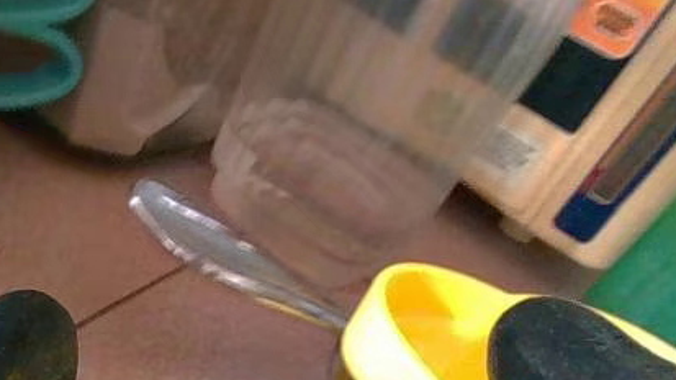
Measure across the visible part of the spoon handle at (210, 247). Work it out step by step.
Real size ≈ 8.4 cm
Edges: (133, 193), (321, 325)
Apparent size = sqrt((321 - 133)^2 + (325 - 193)^2) = 230 px
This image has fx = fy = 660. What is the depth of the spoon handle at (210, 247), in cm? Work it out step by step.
Depth = focal length * real size / apparent size = 660 * 8.4 / 230 = 24.1 cm
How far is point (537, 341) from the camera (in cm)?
8.7
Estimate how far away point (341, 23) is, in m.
0.205
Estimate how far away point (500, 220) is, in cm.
33.2
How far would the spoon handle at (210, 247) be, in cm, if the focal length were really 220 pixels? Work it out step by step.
Depth = focal length * real size / apparent size = 220 * 8.4 / 230 = 8.0 cm
